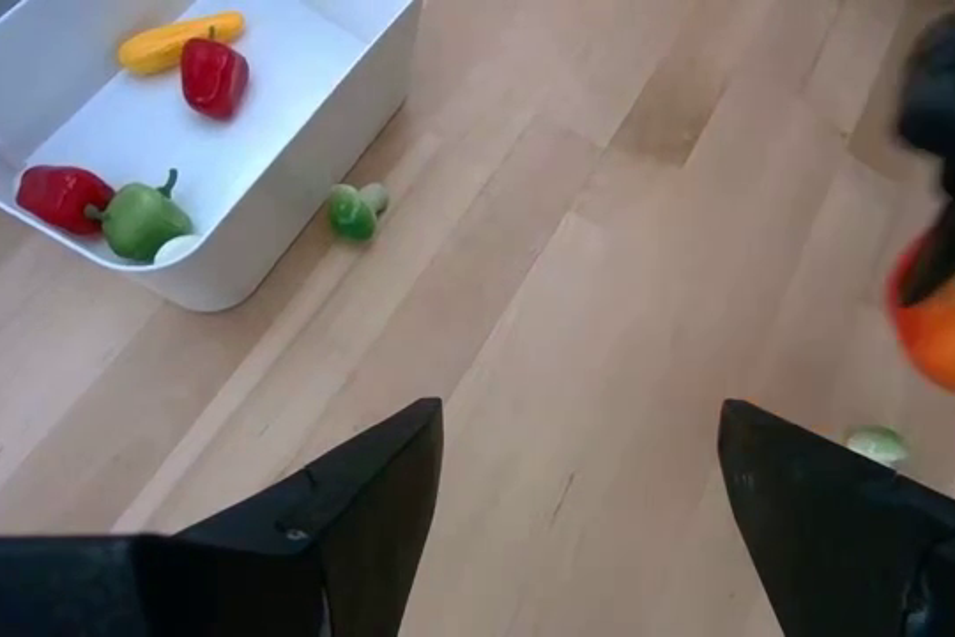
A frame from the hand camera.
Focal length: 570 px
How far across, left or right, is the yellow pepper at <149, 53> from the jaws? Looks like 0.206 m left.
how far from the white bin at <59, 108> are the gripper tips right now I estimate 0.320 m.
Along the gripper's pointing direction, how far is the fingertip plane from the yellow pepper at <149, 53>? 0.220 m along the approach axis.
